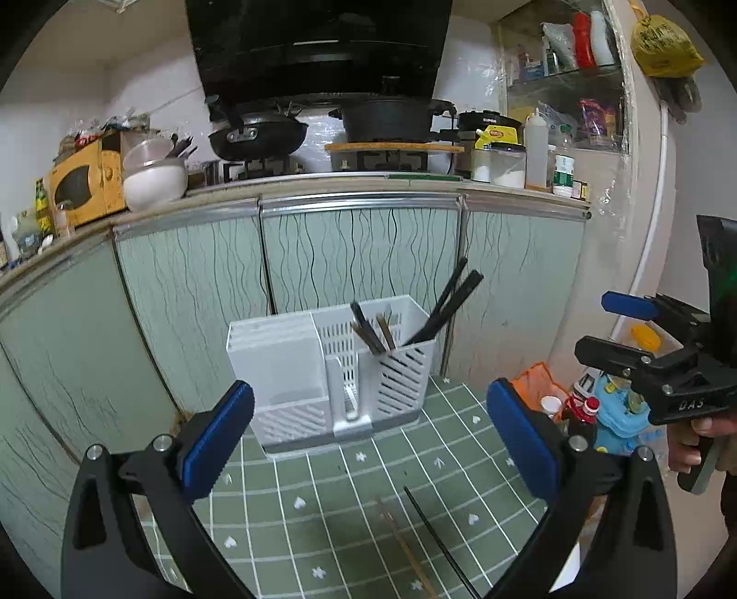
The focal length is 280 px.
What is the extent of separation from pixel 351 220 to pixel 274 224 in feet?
0.553

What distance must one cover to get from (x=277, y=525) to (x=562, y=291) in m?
0.910

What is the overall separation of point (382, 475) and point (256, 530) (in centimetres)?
18.1

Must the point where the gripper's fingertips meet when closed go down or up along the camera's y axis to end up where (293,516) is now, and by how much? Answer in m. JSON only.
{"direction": "down", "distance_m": 0.222}

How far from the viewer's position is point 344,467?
1.111 ft

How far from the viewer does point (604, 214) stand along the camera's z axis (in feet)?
1.796

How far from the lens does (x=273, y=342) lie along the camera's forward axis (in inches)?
11.46

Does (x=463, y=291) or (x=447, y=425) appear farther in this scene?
(x=447, y=425)

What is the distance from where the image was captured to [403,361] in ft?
1.080

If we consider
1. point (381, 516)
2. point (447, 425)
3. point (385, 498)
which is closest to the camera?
point (381, 516)

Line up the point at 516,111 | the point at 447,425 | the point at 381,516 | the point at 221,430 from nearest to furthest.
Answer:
the point at 221,430 → the point at 381,516 → the point at 447,425 → the point at 516,111

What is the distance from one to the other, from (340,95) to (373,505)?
1.218 meters

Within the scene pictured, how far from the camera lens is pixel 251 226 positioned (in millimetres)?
569

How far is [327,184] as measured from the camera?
0.553 meters

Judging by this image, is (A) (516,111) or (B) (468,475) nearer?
(B) (468,475)

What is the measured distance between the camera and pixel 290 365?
0.994ft

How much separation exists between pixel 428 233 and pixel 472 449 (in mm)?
458

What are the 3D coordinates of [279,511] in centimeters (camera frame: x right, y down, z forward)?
(-11.1, 25.5, 27.2)

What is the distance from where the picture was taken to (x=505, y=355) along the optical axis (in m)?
0.810

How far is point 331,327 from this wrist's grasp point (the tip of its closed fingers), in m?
0.244

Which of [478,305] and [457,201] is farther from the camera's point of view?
[478,305]

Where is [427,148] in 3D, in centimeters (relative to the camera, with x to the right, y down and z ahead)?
(16.1, -43.7, 68.5)

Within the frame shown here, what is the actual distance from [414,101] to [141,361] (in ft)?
3.656

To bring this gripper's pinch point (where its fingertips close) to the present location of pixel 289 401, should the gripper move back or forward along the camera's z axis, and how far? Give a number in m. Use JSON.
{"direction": "forward", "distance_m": 0.190}

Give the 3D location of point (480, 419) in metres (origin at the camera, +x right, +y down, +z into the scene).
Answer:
(0.181, 0.184, 0.409)

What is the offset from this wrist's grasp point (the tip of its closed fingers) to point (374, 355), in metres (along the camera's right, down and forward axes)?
(0.007, 0.019, 0.180)

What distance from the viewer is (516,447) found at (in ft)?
0.259
